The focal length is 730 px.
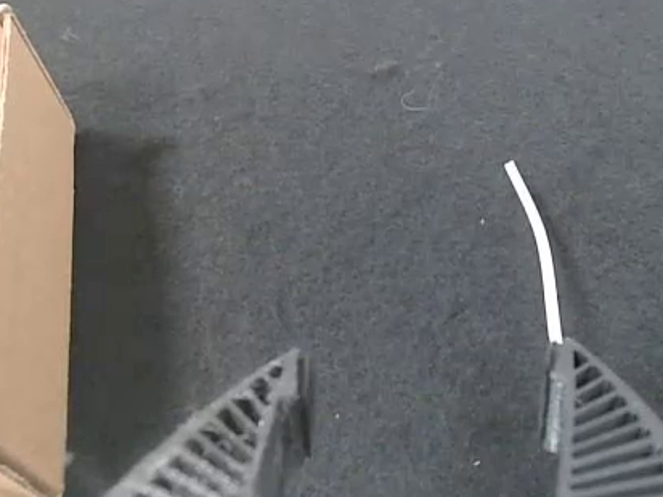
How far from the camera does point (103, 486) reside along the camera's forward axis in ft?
0.65

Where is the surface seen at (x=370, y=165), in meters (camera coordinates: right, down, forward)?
(0.014, -0.029, 0.255)

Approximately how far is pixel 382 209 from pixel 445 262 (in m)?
0.03

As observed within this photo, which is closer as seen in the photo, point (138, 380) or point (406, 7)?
point (138, 380)

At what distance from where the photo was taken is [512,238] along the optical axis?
0.23m

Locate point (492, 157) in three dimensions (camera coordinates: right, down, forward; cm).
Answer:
(5.5, -3.1, 24.9)

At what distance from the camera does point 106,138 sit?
0.28 metres

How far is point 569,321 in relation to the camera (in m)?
0.20

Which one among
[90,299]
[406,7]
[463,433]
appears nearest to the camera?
[463,433]

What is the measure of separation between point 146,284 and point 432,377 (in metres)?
0.10

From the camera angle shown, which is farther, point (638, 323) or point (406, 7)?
point (406, 7)

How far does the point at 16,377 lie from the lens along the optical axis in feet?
0.60

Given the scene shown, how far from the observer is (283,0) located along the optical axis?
1.060 feet

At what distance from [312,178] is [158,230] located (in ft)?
0.18

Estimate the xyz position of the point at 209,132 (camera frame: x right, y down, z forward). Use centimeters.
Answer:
(-4.5, -4.3, 27.7)

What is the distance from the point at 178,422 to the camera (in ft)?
0.67

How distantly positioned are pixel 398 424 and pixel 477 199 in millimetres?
83

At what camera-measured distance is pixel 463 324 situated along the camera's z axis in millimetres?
210

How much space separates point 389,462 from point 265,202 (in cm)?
10.2

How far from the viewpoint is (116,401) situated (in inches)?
8.40

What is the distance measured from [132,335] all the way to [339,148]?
96 millimetres

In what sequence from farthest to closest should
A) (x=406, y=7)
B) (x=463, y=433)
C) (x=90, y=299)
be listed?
(x=406, y=7)
(x=90, y=299)
(x=463, y=433)

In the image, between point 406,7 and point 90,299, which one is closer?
point 90,299
